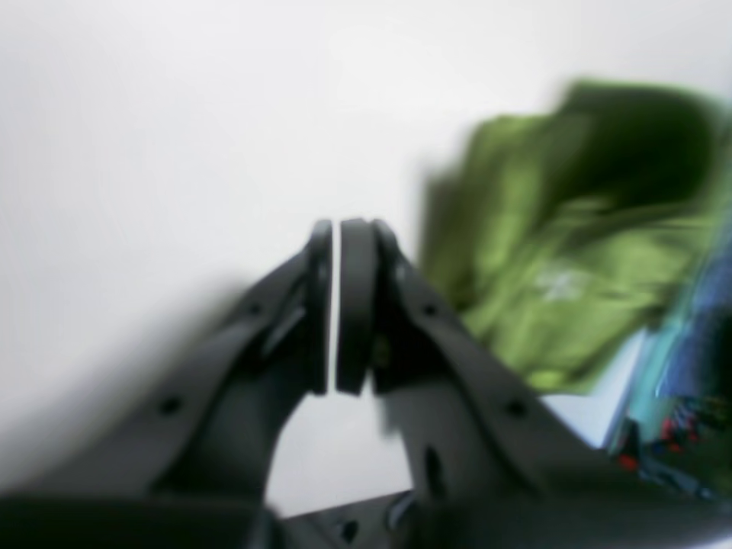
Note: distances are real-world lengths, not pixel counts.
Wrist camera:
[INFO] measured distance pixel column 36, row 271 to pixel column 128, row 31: 65 mm
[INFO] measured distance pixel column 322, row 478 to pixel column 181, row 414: 153 mm
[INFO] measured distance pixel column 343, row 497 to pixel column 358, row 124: 176 mm
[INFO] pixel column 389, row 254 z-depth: 101 mm
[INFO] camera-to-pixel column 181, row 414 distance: 61 mm
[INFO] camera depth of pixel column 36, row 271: 100 mm
